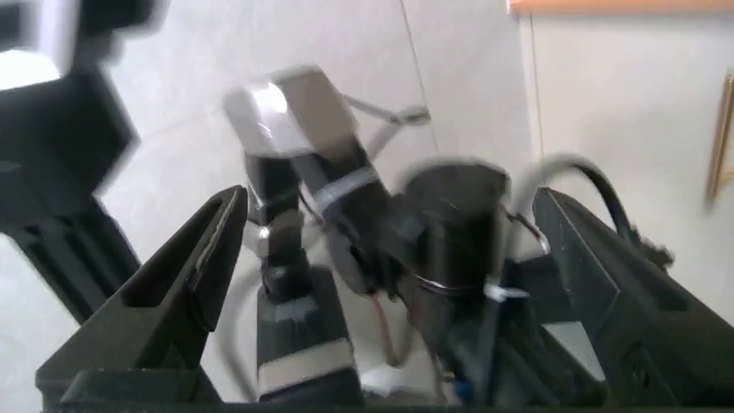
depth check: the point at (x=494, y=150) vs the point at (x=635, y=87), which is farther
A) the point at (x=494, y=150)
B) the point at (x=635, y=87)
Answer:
A
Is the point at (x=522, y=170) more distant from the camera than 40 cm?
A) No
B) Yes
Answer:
B
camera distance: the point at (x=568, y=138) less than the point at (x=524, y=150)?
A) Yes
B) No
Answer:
A
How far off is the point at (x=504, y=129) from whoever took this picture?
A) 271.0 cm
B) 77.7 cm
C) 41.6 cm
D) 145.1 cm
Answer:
B
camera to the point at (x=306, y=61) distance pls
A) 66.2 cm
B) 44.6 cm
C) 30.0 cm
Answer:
A
